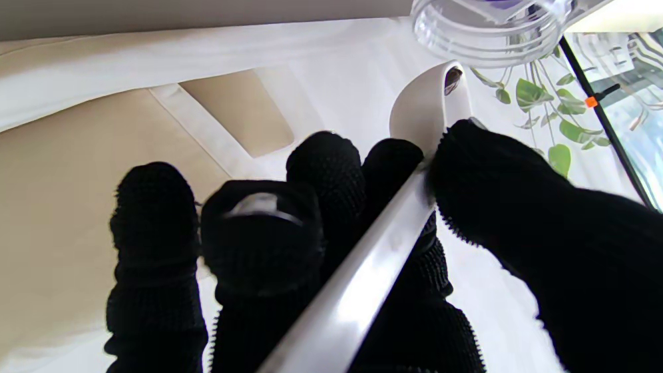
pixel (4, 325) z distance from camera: 26.6 centimeters.
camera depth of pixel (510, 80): 73.5 centimeters.
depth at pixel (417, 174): 9.7 centimeters.
